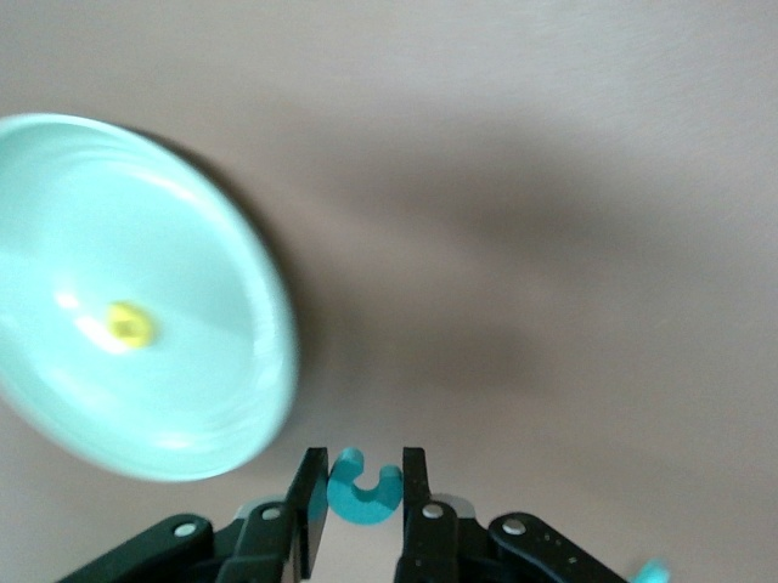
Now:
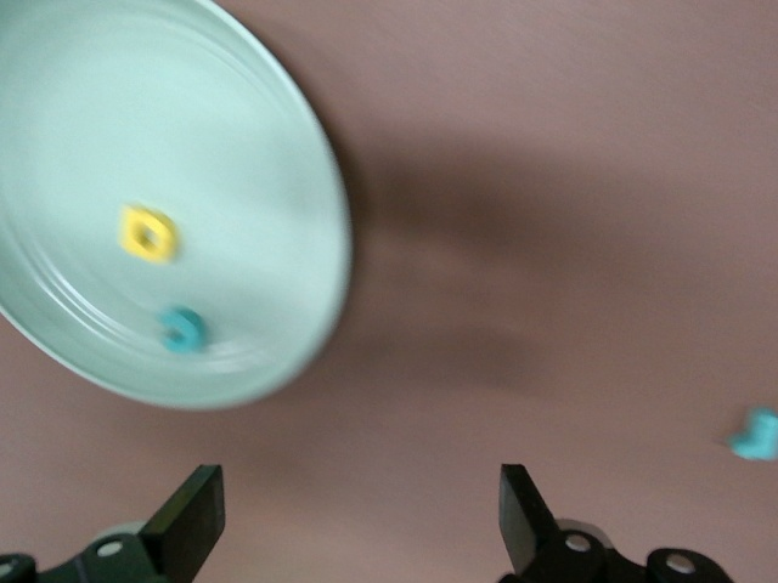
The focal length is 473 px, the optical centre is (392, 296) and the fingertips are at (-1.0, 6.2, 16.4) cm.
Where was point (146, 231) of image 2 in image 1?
[128, 324]
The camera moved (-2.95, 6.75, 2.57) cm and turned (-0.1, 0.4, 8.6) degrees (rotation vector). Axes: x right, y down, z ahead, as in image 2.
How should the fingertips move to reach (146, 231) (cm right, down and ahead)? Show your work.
Match in image 1: (128, 324)
Lens distortion: small
Without the rotation = (128, 324) rotated by (0.1, -0.4, -8.6) degrees = (131, 363)
Parallax in y = 363 - 231 = 132 px
Pixels from centre = 363 - 296 = 67 px
Depth = (focal length × move down - pixels from centre × move ahead) / parallax = (473 × 6.75 - 67 × 2.57) / 132 = (3192.75 - 172.19) / 132 = 3020.56 / 132 = 22.9 cm
Right of the camera = (x - centre x) × depth / focal length = (146 - 392) × 22.9 / 473 = -11.9 cm
Down from the camera = (y - centre y) × depth / focal length = (231 - 296) × 22.9 / 473 = -3.1 cm
Offset = (right, down, depth) - fingertips = (-11.9, -3.1, 22.9) - (-1.0, 6.2, 16.4) = (-10.9, -9.3, 6.5) cm
If I closed now, would that point be between the fingertips? no
